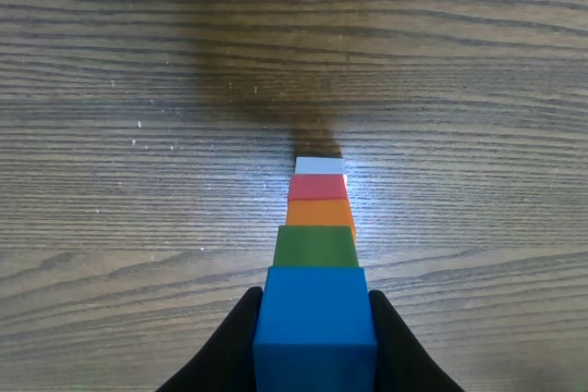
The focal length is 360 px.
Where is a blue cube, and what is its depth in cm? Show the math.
Position in the image: (316, 343)
Endpoints: (256, 329), (372, 329)
Size in pixels = 372 - 256 = 116 px
Actual size: about 2.4 cm
Distance = focal length * actual size / size in pixels = 360 * 2.4 / 116 = 7.4 cm
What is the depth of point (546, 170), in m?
0.203
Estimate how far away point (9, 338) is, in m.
0.248
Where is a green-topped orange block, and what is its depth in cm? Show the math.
Position in the image: (310, 245)
Endpoints: (277, 246), (354, 246)
Size in pixels = 354 - 277 = 77 px
Actual size: about 2.4 cm
Distance = focal length * actual size / size in pixels = 360 * 2.4 / 77 = 11.2 cm
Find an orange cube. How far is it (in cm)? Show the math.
Position in the image: (310, 212)
Endpoints: (289, 206), (353, 219)
Size in pixels = sqrt((353 - 289)^2 + (219 - 206)^2) = 65 px
Actual size: about 2.6 cm
Distance = focal length * actual size / size in pixels = 360 * 2.6 / 65 = 14.4 cm
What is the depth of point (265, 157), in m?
0.198
